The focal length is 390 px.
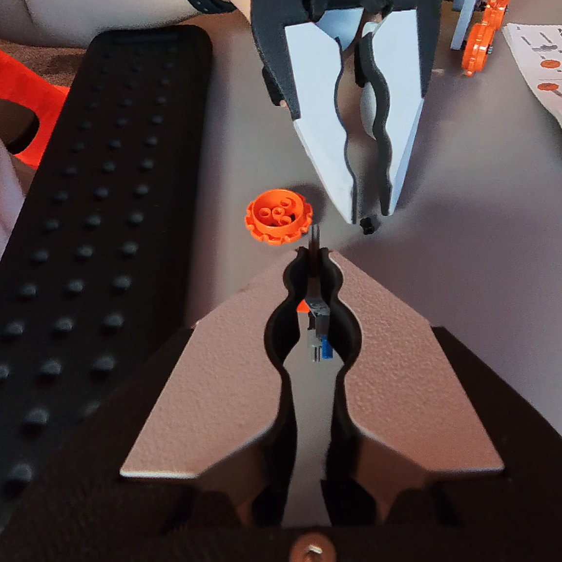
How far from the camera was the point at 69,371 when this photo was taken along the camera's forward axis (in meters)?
0.186

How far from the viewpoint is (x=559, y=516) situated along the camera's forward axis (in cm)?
5.4

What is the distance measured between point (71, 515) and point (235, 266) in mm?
177

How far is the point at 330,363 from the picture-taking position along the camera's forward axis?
0.644ft

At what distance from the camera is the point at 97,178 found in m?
0.251

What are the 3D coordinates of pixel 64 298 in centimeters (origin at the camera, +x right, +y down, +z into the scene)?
(-10.6, 0.8, 20.7)

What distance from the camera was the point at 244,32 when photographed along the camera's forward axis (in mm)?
365

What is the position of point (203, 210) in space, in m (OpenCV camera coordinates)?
(-0.047, -0.046, 0.259)

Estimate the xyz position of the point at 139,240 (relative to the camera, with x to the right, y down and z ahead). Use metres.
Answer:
(-0.074, -0.022, 0.222)

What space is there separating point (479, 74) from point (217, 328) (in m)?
0.328

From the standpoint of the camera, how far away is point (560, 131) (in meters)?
0.265

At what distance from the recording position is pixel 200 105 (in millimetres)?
299

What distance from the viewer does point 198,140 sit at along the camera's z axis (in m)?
0.283

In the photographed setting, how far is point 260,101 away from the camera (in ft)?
1.021
